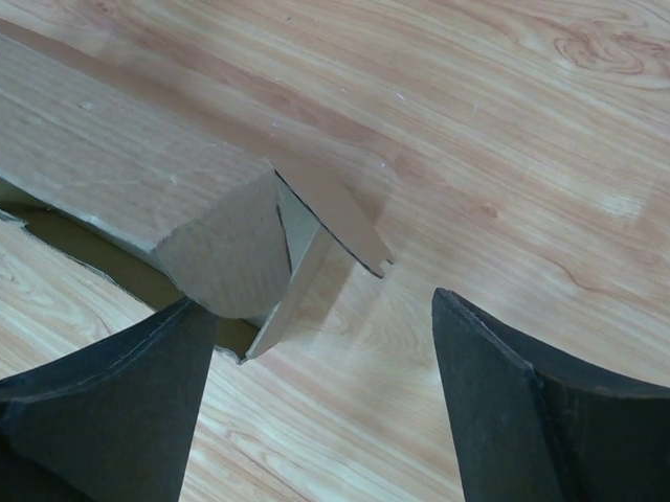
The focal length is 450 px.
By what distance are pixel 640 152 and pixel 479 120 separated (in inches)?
3.25

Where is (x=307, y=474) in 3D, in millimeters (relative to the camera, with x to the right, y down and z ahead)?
(-16, 129, 259)

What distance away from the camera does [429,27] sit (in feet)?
0.83

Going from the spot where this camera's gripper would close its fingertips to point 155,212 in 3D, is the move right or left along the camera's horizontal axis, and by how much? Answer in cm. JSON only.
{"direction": "left", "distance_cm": 3.2}

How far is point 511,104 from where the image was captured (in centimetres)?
24.6

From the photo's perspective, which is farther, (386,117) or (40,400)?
(386,117)

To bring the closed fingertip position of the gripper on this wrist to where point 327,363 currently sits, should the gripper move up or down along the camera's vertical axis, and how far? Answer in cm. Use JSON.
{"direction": "down", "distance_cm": 4.8}

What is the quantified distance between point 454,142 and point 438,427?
15.7 centimetres

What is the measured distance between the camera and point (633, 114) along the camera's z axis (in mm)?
236

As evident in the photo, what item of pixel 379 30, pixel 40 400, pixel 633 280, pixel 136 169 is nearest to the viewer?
pixel 40 400

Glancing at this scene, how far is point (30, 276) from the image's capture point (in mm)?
291

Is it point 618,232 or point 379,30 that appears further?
point 379,30

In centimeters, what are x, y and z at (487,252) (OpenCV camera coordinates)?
(8.3, 0.1, 24.6)

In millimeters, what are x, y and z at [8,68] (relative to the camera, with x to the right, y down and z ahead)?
(-92, -51, 122)

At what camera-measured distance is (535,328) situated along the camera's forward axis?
241 mm

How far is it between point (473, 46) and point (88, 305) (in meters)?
0.28

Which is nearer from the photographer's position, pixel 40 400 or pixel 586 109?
pixel 40 400

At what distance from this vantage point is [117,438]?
8.0 centimetres

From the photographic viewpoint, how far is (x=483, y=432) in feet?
0.33

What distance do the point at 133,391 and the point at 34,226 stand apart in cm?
19.9

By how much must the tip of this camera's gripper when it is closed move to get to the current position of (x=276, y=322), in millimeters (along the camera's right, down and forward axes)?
(-21, 20, 86)

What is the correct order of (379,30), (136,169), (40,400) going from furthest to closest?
(379,30)
(136,169)
(40,400)

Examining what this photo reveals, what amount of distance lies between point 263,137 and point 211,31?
7.7 centimetres

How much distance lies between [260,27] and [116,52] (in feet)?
0.32

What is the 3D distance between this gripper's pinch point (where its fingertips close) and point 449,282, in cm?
12.4

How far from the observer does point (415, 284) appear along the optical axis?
252 mm

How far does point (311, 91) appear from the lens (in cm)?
26.4
